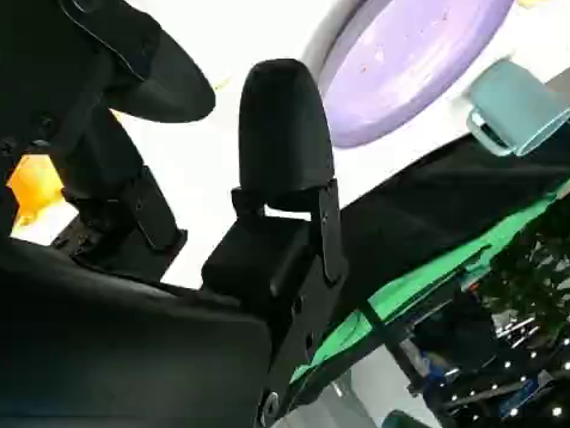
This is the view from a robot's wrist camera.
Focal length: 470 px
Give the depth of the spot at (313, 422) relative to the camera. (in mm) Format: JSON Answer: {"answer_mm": 1885}
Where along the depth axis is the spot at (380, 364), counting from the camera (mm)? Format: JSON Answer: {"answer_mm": 1866}
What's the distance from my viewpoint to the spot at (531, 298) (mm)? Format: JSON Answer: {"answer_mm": 4124}
